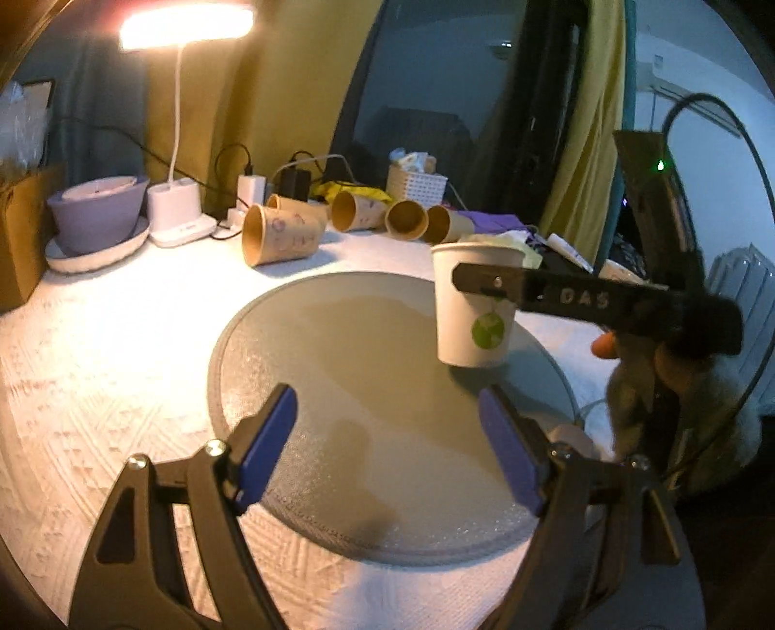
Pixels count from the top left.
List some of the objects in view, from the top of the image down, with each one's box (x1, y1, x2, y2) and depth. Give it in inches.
1. white woven basket: [387, 166, 448, 209], 22.1 in
2. black power adapter: [278, 166, 311, 202], 17.6 in
3. yellow plastic bag: [311, 181, 393, 205], 20.6 in
4. brown paper cup: [331, 191, 387, 232], 19.2 in
5. brown paper cup: [266, 194, 329, 231], 15.9 in
6. brown paper cup: [385, 200, 429, 240], 20.6 in
7. brown paper cup: [423, 205, 475, 245], 19.5 in
8. brown paper cup: [242, 205, 324, 267], 11.6 in
9. purple cloth: [458, 211, 529, 234], 24.5 in
10. round gray placemat: [208, 272, 577, 566], 6.2 in

